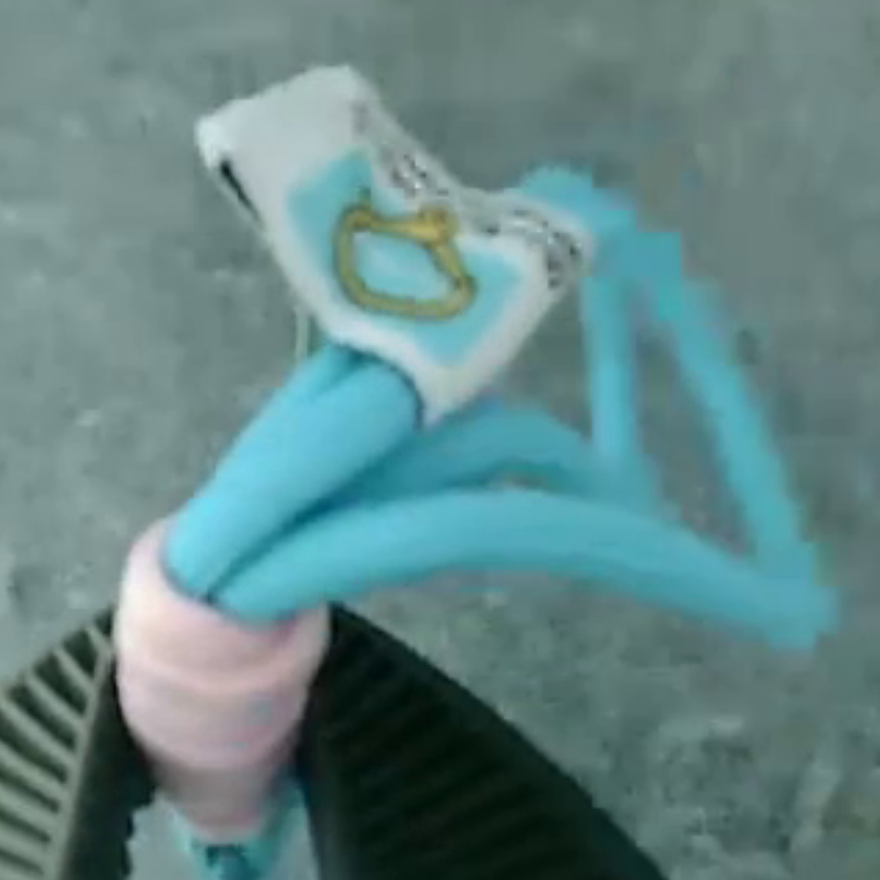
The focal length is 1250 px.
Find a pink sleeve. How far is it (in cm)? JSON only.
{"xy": [208, 687], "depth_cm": 10.0}
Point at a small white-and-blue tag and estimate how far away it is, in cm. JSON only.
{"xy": [397, 247], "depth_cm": 9.4}
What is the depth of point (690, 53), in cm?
19.0
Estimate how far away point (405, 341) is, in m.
0.093
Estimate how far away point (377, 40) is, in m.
0.192
